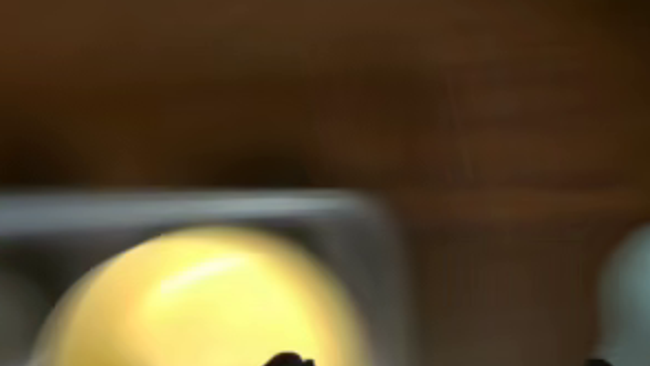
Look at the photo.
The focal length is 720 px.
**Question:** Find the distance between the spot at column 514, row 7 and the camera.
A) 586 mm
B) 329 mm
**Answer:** B)

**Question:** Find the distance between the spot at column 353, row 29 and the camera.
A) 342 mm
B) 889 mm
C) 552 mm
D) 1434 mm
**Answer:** A)

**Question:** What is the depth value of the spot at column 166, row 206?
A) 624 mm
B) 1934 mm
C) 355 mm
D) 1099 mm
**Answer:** C)

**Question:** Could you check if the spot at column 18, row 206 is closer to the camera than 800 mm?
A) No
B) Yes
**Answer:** B)

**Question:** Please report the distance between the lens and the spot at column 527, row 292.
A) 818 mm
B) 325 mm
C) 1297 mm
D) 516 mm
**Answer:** B)

